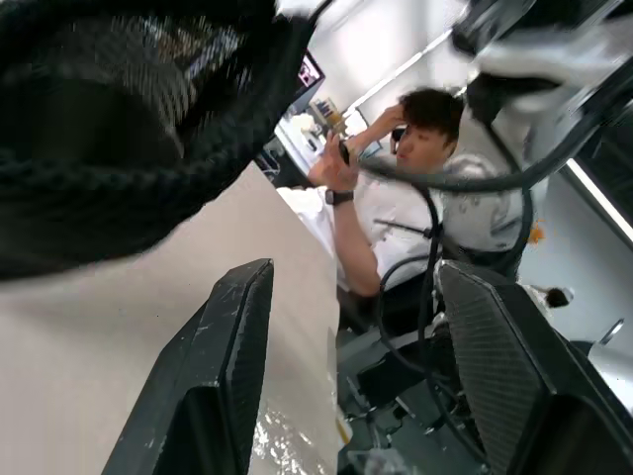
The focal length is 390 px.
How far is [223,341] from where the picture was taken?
65mm

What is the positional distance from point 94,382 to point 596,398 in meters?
0.191

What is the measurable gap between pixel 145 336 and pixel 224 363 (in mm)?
181

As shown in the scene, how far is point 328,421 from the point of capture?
12.87 inches

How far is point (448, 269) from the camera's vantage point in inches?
4.03

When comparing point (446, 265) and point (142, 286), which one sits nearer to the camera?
point (446, 265)

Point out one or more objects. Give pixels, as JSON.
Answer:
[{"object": "seated person", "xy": [406, 197]}]

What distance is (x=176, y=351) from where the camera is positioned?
0.066 m

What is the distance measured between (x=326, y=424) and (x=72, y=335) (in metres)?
0.216

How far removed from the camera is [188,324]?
0.232 ft

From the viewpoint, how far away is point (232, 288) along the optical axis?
0.258ft

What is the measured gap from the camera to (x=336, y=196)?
98.0cm

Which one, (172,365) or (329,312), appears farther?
(329,312)

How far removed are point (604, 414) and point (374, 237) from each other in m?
0.882

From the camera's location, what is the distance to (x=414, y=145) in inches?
37.89

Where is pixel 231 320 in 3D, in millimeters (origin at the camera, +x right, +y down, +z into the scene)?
(-15, 14, 69)

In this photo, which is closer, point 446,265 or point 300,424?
point 446,265

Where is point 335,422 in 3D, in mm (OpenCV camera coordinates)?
(16, 159, 338)
